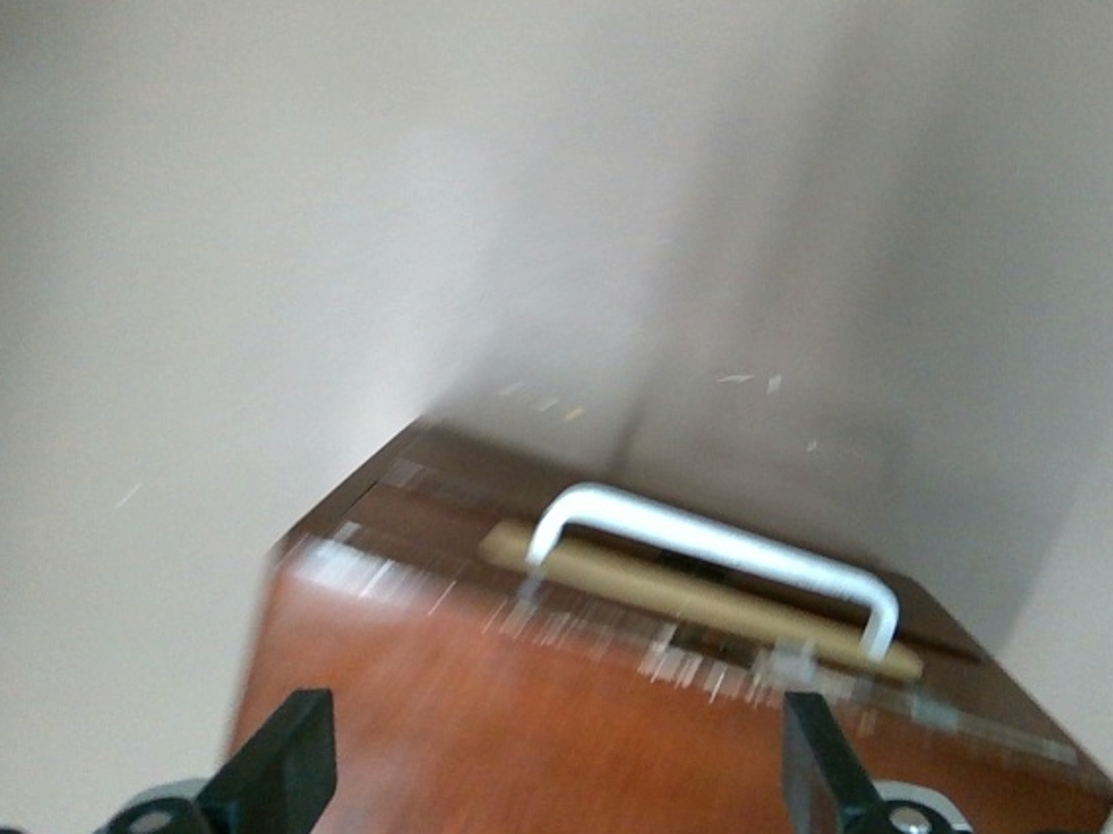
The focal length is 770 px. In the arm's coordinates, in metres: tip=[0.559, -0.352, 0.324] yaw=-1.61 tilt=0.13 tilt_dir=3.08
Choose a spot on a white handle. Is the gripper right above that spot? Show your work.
White handle: at (590, 504)
Spot straight below the gripper: (592, 410)
Error right in the picture ≈ 0.003 m
Error up in the picture ≈ -0.008 m
Picture right, in the arm's axes = (cos(yaw), sin(yaw)) = (cos(-1.61), sin(-1.61)) = (-0.039, -0.999)
Picture up, in the arm's axes = (-sin(yaw), cos(yaw)) = (0.999, -0.039)
Move = error right * picture right + error up * picture up = 0.003 * (-0.039, -0.999) + (-0.008) * (0.999, -0.039) = (-0.008, -0.003) m
Goal = tip + move = (0.559, -0.352) + (-0.008, -0.003) = (0.551, -0.355) m
Length of the move = sqrt((-0.008)^2 + (-0.003)^2) = 0.009 m
Lined up (within 0.02 m)? 0.009 < 0.02, so yes
